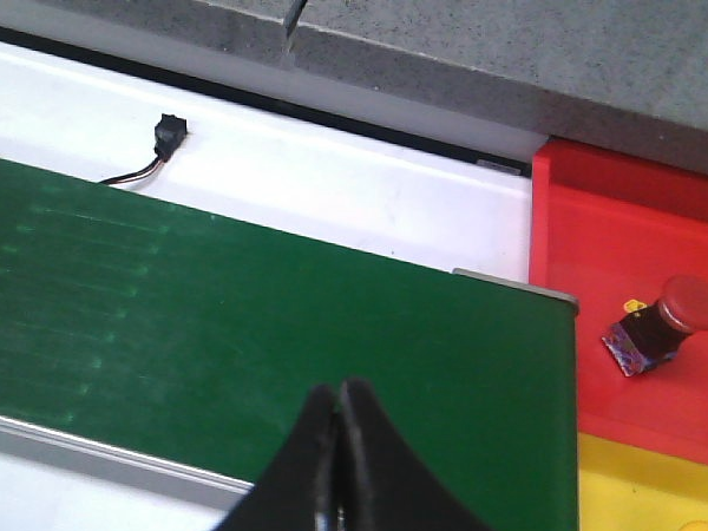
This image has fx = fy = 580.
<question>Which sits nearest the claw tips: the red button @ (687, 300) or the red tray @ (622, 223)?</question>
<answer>the red button</answer>
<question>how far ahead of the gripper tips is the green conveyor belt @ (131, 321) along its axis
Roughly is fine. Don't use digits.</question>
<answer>eighteen centimetres</answer>
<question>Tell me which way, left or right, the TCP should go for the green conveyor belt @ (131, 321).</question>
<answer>left</answer>
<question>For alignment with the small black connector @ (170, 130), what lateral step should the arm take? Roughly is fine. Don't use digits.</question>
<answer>fourteen centimetres to the left</answer>
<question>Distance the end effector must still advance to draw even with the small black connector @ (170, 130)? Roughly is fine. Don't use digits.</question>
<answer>thirty-eight centimetres</answer>
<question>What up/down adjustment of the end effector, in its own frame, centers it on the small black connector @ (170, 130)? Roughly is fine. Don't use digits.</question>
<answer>one centimetre up</answer>
